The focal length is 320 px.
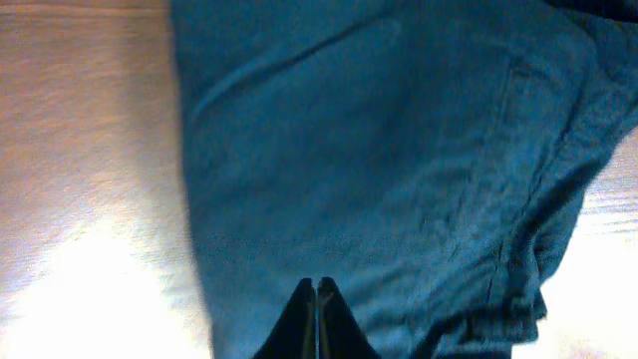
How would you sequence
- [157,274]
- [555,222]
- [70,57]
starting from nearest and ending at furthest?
[70,57]
[157,274]
[555,222]

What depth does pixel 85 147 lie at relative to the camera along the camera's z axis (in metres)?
0.169

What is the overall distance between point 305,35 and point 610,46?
0.184 metres

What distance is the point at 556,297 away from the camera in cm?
27.5

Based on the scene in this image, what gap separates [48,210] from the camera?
17.9cm

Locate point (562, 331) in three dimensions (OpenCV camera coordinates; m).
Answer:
(0.224, 0.140, 0.296)

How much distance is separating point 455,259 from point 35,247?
0.267 m

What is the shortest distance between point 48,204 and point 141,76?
3.61 inches

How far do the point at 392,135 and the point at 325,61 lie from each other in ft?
0.194

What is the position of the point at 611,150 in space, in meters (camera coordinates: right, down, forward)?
(0.198, -0.021, 0.218)

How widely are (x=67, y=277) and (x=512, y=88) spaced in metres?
0.295

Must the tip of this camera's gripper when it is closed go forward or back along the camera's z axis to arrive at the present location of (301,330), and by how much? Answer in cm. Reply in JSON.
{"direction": "back", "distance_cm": 3.1}

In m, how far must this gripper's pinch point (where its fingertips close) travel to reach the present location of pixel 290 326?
0.030

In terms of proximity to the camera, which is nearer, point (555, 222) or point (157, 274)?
point (157, 274)

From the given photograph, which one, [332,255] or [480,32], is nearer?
[480,32]

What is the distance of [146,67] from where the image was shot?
16.0 centimetres

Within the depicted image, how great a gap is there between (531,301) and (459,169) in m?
0.131

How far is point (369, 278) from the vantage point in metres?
0.227

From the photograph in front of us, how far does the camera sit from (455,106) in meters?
0.193

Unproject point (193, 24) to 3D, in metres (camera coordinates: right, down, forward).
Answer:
(-0.061, -0.075, 0.156)

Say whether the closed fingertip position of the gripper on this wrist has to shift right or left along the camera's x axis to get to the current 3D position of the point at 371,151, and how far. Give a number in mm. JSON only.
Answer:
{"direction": "right", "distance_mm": 32}

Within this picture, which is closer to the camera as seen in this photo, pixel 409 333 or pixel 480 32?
pixel 480 32

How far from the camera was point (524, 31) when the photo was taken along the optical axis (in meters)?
0.182

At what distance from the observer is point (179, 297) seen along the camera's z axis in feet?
0.709

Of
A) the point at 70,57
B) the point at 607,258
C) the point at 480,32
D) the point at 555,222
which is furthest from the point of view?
the point at 607,258

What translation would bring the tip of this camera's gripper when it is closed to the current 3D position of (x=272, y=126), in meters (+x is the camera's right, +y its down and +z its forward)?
(-0.026, -0.064, 0.088)

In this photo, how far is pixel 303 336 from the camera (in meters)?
0.062
